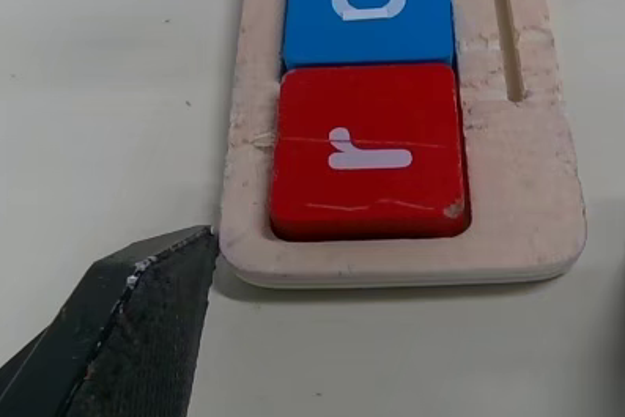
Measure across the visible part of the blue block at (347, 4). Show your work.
Physical size ≈ 2.9 cm
Edges: (286, 7), (448, 1)
Apparent size = √((448 − 286)² + (7 − 1)²) = 162 px
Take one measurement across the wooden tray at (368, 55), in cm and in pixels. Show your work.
Physical size ≈ 5.7 cm
Edges: (238, 55), (554, 55)
Apparent size = 554 − 238 = 316 px
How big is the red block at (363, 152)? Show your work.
Physical size ≈ 2.9 cm
Edges: (274, 154), (461, 150)
Apparent size = √((461 − 274)² + (154 − 150)²) = 187 px
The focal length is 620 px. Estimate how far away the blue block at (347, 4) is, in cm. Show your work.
Distance from the camera = focal length × physical size / apparent size = 620 × 2.9 / 162 = 11.1 cm
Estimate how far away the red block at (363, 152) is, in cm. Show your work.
Distance from the camera = focal length × physical size / apparent size = 620 × 2.9 / 187 = 9.6 cm
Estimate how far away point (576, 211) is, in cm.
9.8
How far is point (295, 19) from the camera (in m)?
0.111
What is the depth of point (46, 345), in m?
0.065
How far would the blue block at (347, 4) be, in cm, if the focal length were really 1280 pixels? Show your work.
Distance from the camera = focal length × physical size / apparent size = 1280 × 2.9 / 162 = 22.9 cm
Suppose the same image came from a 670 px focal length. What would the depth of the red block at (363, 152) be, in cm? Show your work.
Distance from the camera = focal length × physical size / apparent size = 670 × 2.9 / 187 = 10.4 cm
